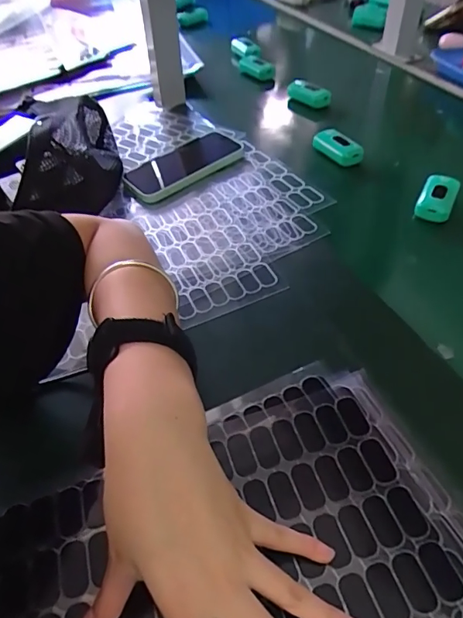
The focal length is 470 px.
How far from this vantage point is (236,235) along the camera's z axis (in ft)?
1.638

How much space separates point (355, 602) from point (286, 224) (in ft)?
1.140

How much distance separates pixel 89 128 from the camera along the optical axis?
0.614m

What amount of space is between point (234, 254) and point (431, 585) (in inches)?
12.55

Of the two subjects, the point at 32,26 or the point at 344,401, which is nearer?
the point at 344,401

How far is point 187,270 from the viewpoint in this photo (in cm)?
46.7

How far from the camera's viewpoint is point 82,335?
42.0cm

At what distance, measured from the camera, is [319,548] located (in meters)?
0.274

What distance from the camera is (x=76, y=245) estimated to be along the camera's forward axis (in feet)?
1.119

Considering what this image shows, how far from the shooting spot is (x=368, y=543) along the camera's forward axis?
28.0 cm

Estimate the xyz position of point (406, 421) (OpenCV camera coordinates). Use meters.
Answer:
(0.125, 0.081, 0.339)

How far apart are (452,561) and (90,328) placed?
32.5 cm

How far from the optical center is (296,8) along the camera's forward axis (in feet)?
3.395

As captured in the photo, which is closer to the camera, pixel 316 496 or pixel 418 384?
pixel 316 496

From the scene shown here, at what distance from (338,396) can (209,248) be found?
0.215 meters

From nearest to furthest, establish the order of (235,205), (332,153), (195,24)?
(235,205) → (332,153) → (195,24)

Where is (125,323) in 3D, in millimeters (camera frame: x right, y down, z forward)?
(-62, 8, 276)

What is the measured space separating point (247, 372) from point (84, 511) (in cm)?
15.2

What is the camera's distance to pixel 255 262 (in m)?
0.467

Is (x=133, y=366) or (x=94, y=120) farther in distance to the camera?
(x=94, y=120)

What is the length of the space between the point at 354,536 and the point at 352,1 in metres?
1.128

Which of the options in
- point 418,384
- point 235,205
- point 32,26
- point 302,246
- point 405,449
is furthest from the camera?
point 32,26

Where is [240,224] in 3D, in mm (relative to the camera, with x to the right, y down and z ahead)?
(10, -90, 508)
